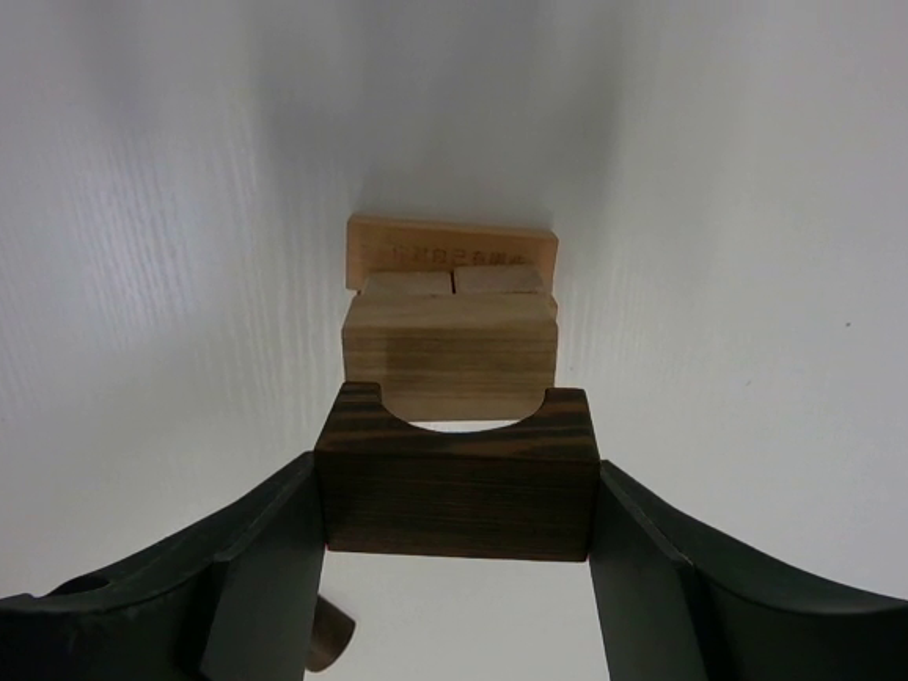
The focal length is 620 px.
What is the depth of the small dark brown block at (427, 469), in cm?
13.2
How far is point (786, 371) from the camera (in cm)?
26.2
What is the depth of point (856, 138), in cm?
22.0
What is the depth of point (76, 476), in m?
0.27
